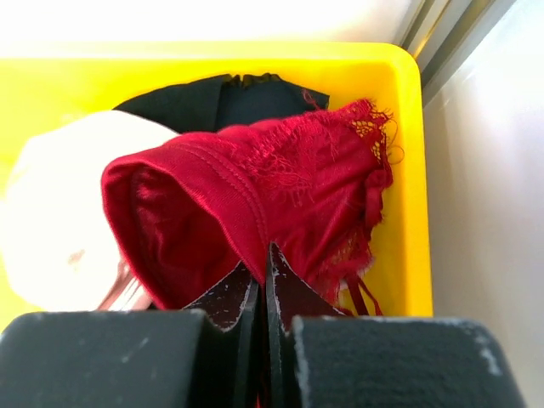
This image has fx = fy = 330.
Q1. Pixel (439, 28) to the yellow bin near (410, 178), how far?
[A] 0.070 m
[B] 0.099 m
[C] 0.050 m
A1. A

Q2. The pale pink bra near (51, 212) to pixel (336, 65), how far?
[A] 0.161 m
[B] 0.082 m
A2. A

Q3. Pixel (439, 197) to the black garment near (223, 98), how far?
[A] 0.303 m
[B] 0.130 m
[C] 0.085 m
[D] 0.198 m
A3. B

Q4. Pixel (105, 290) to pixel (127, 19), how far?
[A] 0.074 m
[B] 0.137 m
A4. B

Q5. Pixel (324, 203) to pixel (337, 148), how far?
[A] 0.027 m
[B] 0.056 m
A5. A

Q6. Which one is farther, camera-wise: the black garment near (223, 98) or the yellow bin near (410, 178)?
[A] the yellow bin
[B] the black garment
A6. B

